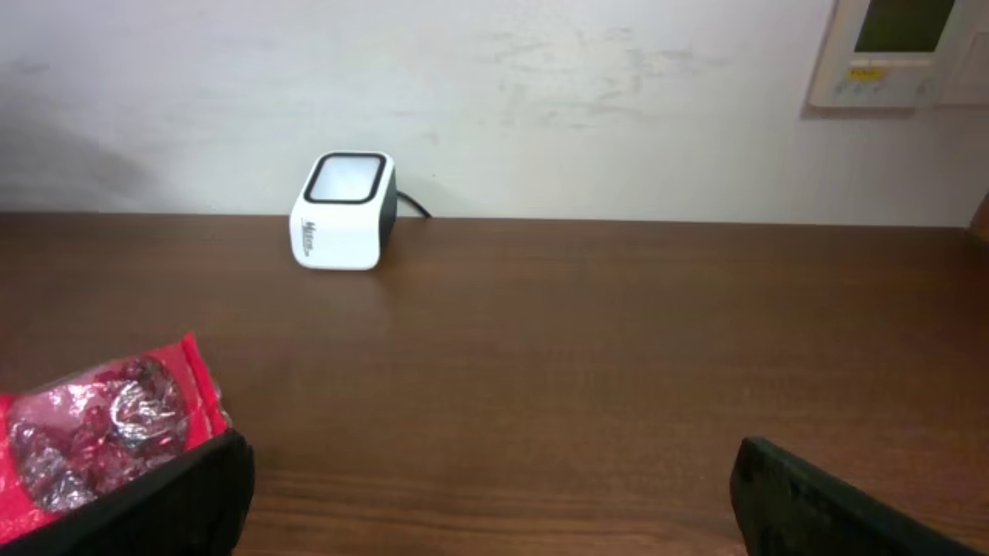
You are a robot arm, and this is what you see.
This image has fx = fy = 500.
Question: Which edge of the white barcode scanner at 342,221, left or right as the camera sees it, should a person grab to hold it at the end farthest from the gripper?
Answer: Left

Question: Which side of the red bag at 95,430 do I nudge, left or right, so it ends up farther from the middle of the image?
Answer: Right

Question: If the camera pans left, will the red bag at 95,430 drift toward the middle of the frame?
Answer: Yes

